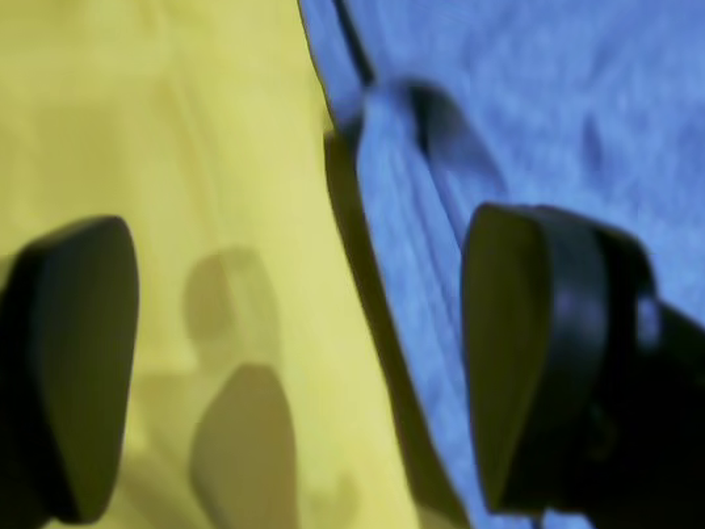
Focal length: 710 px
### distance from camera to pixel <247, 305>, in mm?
Depth: 204 millimetres.

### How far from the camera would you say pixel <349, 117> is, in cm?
Estimated at 23.5 centimetres.

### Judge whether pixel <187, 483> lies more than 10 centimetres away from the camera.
yes

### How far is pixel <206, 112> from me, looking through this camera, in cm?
The depth is 21.8 centimetres.

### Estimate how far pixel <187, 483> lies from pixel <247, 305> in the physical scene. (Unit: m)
Roughly 0.052 metres in a straight line.

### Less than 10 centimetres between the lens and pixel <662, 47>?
no

